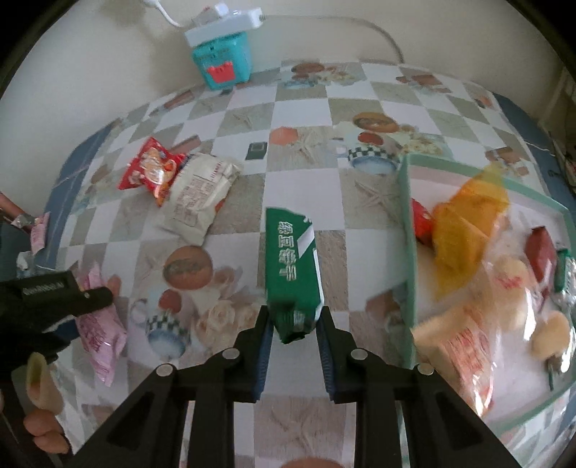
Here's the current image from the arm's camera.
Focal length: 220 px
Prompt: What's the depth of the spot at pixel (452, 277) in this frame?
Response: The depth is 4.8 inches.

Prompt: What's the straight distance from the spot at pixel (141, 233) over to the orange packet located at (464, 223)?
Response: approx 10.9 inches

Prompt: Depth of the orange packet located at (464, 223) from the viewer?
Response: Approximately 4.1 inches.

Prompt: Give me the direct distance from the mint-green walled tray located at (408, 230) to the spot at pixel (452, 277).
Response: approx 1.8 inches

